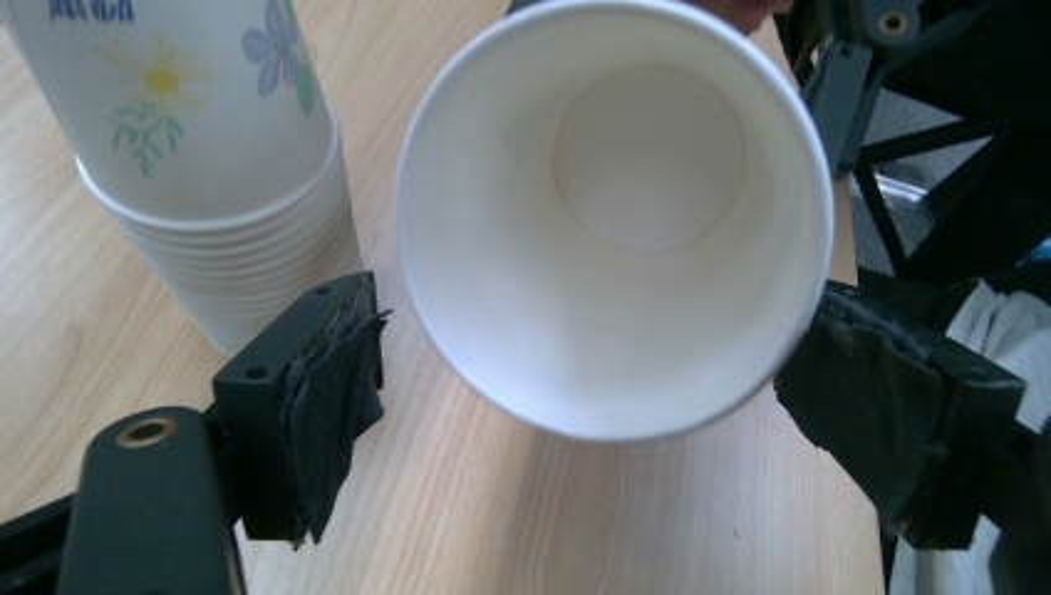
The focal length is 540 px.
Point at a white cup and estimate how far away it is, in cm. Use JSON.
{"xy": [615, 189], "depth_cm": 13.5}
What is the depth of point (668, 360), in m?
0.11
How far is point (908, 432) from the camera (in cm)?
6.6
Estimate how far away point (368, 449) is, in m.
0.21
